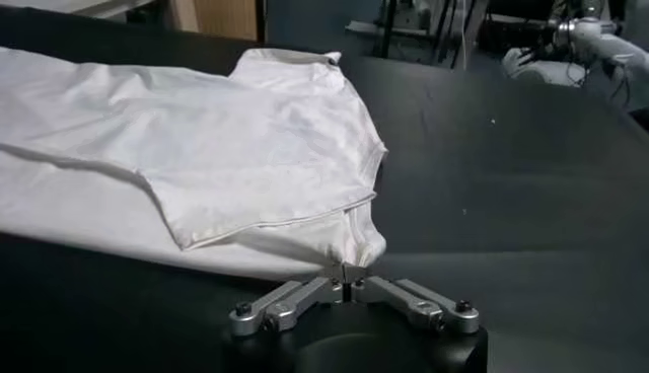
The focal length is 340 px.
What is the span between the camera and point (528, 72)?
7.617 feet

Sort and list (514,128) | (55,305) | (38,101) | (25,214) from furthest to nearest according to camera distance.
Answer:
(514,128) → (38,101) → (25,214) → (55,305)

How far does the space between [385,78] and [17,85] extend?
525 mm

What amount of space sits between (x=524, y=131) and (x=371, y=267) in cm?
34.6

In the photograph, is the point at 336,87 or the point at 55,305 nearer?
the point at 55,305

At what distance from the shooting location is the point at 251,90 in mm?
452

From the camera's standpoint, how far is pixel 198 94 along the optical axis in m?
0.436

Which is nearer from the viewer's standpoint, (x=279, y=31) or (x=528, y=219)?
(x=528, y=219)

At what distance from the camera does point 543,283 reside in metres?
0.286

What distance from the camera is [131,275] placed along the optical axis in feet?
0.871

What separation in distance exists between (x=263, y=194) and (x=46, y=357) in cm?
18.6

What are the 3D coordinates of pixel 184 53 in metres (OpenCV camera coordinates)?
(-0.254, -0.247, 0.593)

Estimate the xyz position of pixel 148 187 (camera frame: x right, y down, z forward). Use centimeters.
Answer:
(-15.9, -0.4, 29.7)

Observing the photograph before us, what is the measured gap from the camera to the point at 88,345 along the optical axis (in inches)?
8.86

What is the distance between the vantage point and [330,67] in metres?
0.537

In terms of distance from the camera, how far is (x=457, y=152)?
1.394 ft

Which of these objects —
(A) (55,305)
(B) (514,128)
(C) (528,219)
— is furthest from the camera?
(B) (514,128)

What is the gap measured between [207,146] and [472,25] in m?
1.574

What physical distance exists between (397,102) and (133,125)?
14.11 inches

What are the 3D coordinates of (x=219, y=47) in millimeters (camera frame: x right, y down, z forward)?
(-201, -271, 625)

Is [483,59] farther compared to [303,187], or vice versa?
[483,59]

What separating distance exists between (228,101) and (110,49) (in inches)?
13.11

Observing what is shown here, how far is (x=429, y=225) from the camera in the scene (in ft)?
1.075
